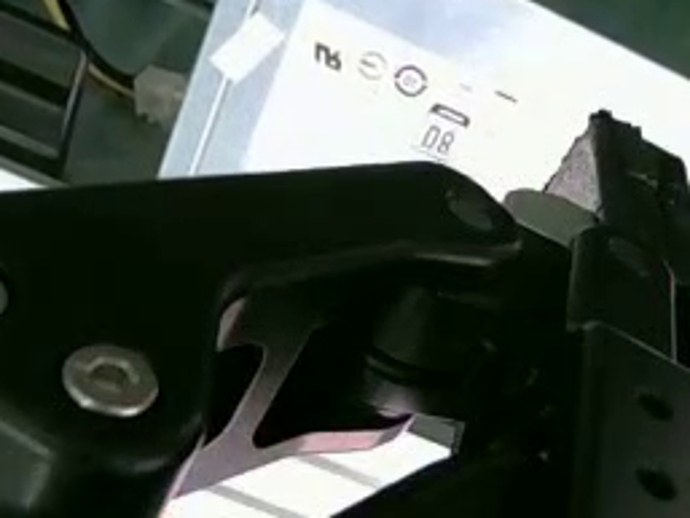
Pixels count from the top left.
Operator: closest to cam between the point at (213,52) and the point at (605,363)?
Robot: the point at (605,363)
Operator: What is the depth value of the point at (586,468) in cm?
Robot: 7.9 centimetres
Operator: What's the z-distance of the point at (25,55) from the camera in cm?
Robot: 23.9 centimetres
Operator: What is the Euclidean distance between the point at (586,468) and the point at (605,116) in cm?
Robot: 8.5 centimetres
